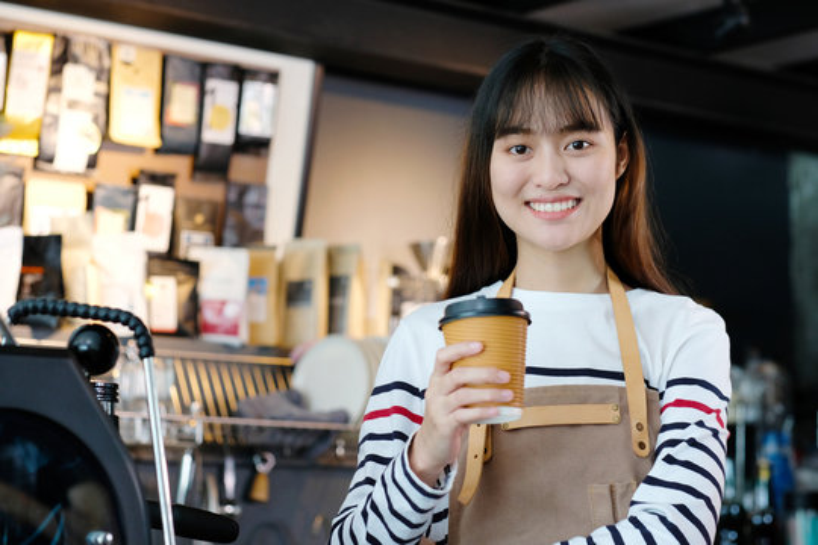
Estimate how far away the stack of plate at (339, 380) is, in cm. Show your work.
Edge pixels: (379, 337), (351, 424)
Physical span ≈ 24.3 cm
Span in pixels = √((379 - 351)² + (424 - 337)²) = 91 px
Focal length ≈ 1140 px
Distance from the camera = focal length × physical span / span in pixels = 1140 × 24.3 / 91 = 304.4 cm
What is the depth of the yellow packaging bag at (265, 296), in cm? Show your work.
Edge pixels: (261, 246), (264, 345)
Physical span ≈ 28.9 cm
Span in pixels = √((264 - 261)² + (345 - 246)²) = 99 px
Distance from the camera = focal length × physical span / span in pixels = 1140 × 28.9 / 99 = 332.8 cm
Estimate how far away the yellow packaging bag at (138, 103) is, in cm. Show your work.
Edge pixels: (136, 45), (134, 147)
Physical span ≈ 29.0 cm
Span in pixels = √((136 - 134)² + (147 - 45)²) = 102 px
Distance from the camera = focal length × physical span / span in pixels = 1140 × 29.0 / 102 = 324.1 cm
